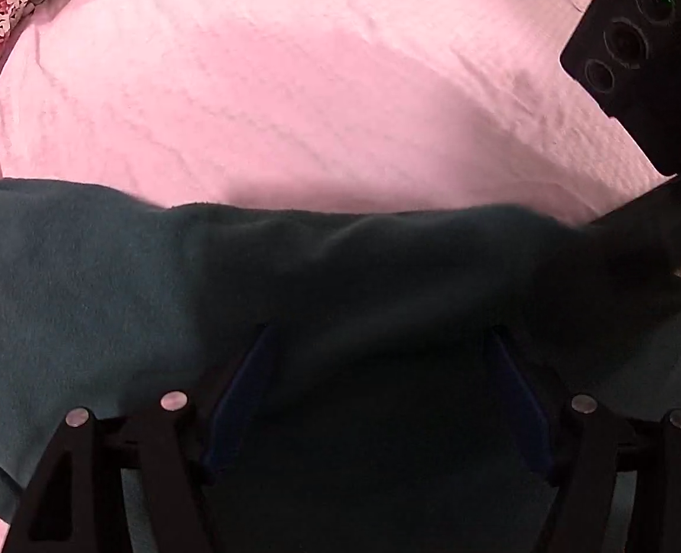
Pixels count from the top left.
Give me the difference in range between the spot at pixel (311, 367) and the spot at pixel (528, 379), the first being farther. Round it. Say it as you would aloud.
four centimetres
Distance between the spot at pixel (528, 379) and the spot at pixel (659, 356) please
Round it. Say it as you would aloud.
fourteen centimetres
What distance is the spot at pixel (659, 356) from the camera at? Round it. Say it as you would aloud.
fourteen centimetres
